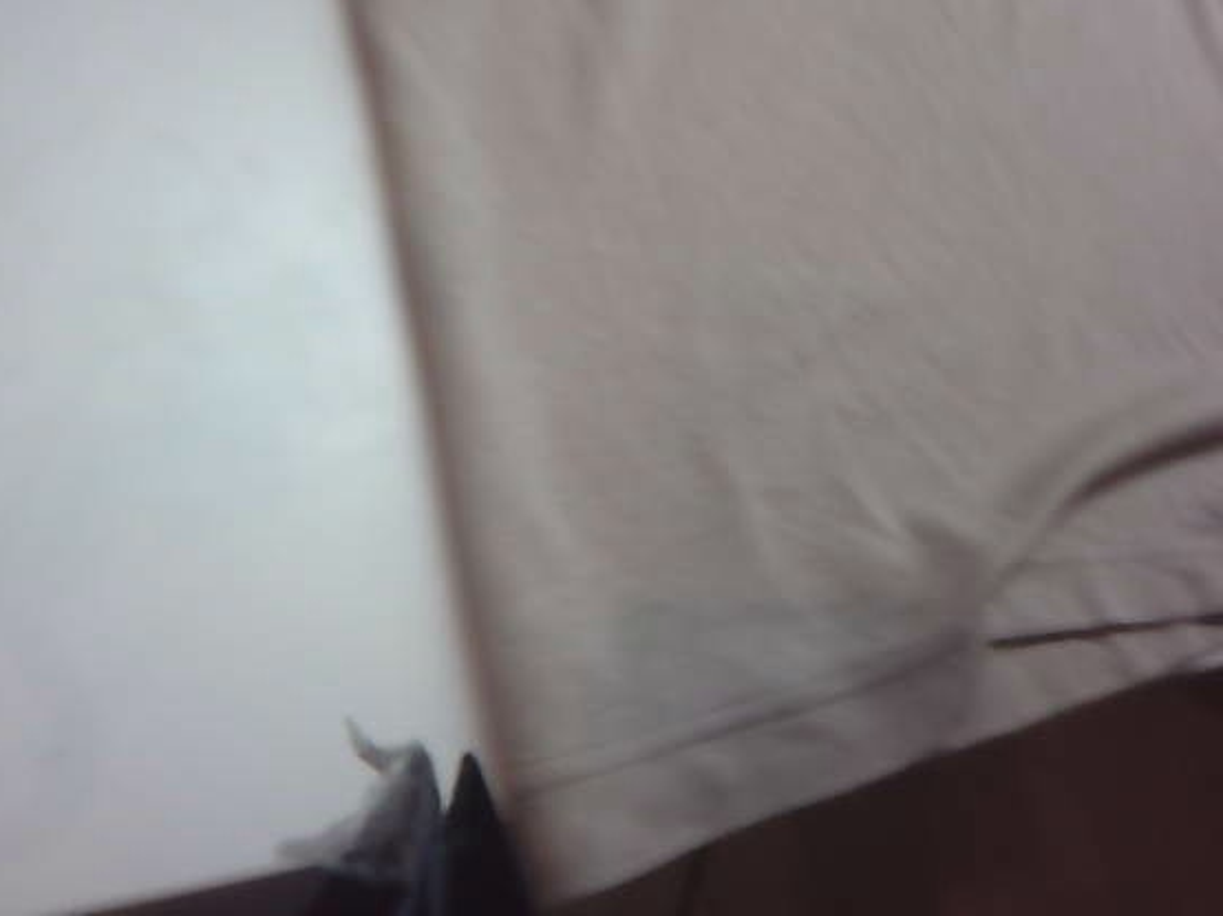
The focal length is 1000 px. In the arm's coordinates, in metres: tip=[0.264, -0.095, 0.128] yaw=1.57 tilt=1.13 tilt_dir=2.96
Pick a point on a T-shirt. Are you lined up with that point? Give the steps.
T-shirt: at (782, 345)
Where the gripper would land, going straight down: below the image
Offset right in the image ≈ 0.122 m
Offset up in the image ≈ 0.153 m
Image right, in the arm's axes = (cos(yaw), sin(yaw)) = (cos(1.57), sin(1.57)) = (0.001, 1.000)
Image up, in the arm's axes = (-sin(yaw), cos(yaw)) = (-1.000, 0.001)
Move = offset right · image right + offset up · image up = 0.122 · (0.001, 1.000) + 0.153 · (-1.000, 0.001) = (-0.153, 0.122) m
Goal = tip + move = (0.264, -0.095) + (-0.153, 0.122) = (0.111, 0.027) m
Length of the move = √((-0.153)² + 0.122²) = 0.196 m
Lined up (within 0.02 m)? 0.196 ≥ 0.02, so no
